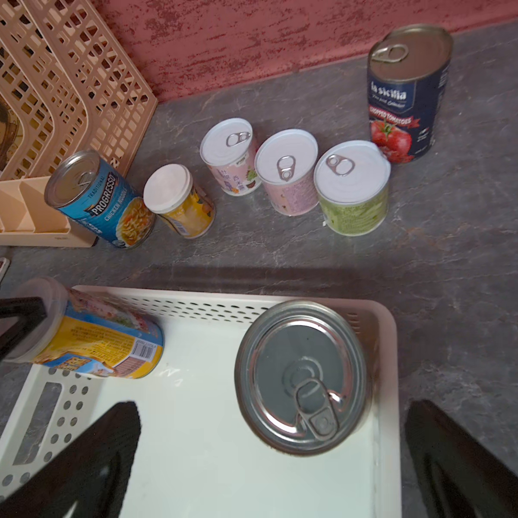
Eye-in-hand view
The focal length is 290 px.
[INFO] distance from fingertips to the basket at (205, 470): 24 cm.
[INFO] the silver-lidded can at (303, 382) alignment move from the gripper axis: Right 2 cm and down 6 cm.
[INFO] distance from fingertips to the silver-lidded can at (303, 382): 9 cm.
